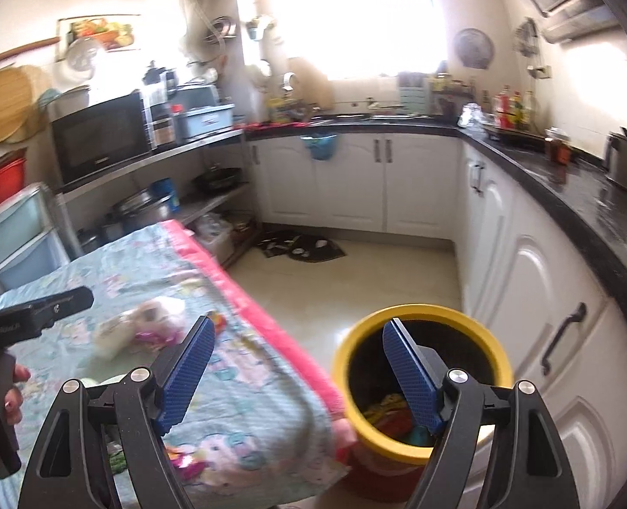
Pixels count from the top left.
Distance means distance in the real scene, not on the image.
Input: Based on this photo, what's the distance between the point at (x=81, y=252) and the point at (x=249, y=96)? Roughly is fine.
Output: Somewhere around 60 in.
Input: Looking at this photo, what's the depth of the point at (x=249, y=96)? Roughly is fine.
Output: Somewhere near 64 in.
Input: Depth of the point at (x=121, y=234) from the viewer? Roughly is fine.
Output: Roughly 41 in from the viewpoint.
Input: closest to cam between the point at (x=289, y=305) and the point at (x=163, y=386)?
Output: The point at (x=163, y=386) is closer to the camera.
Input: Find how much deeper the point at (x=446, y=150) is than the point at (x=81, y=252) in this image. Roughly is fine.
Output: 18 in.
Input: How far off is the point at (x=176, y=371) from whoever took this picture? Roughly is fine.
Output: Roughly 3 in from the viewpoint.
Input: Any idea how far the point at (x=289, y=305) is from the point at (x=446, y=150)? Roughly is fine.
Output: About 44 in, straight-line.
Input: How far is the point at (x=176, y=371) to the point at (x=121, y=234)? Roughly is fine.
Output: That's roughly 53 in.
